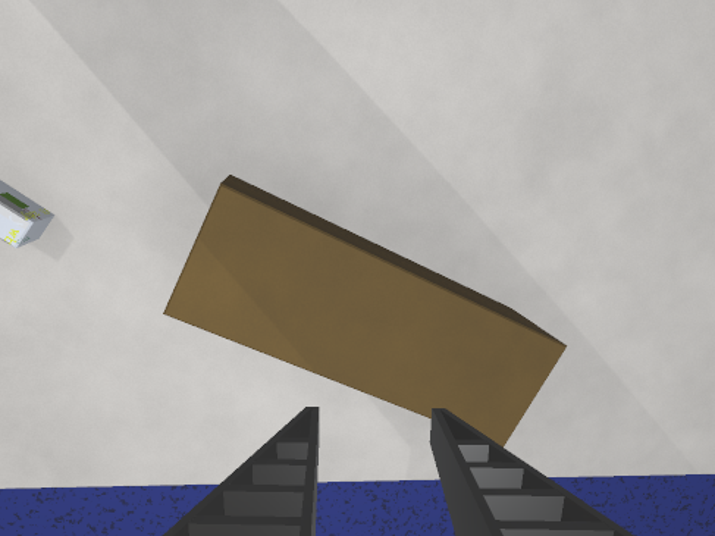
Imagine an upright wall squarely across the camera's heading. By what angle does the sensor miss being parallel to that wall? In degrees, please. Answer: approx. 71 degrees
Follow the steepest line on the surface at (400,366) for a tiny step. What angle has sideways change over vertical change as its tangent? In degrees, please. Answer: approx. 90 degrees
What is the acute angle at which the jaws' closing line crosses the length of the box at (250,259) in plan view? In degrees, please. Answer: approx. 26 degrees
